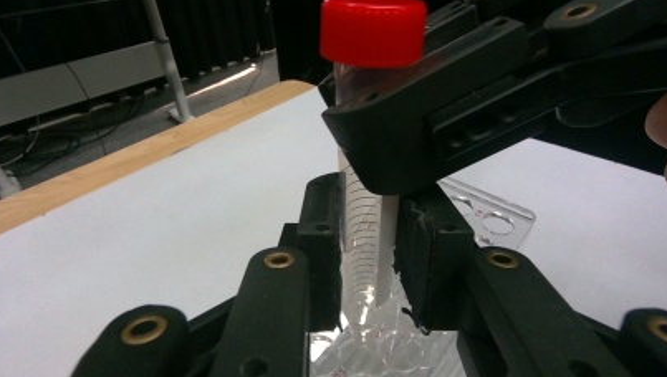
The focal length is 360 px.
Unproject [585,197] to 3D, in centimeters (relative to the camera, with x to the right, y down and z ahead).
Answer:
(22.5, 0.8, 31.8)

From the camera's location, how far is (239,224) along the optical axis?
0.309m

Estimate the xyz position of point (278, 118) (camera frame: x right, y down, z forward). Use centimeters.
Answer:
(-7.0, -9.0, 46.2)

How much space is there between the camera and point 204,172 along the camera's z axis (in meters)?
0.370

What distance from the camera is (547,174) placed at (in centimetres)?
34.6

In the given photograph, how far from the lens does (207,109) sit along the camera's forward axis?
1898mm

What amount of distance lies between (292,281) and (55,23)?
79.39 inches

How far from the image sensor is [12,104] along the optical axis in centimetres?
131.4

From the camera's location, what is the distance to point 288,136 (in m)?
0.423

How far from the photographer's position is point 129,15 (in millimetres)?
1778

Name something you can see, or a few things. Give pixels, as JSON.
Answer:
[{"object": "clear plastic rack", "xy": [490, 219]}]

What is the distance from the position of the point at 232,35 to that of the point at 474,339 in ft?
8.235

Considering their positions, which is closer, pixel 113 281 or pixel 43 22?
pixel 113 281

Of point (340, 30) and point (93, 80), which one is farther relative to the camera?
point (93, 80)

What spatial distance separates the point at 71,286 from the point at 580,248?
38.0cm

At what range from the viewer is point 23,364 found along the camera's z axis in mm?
216

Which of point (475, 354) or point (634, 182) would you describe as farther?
point (634, 182)

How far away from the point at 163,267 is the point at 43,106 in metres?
1.532
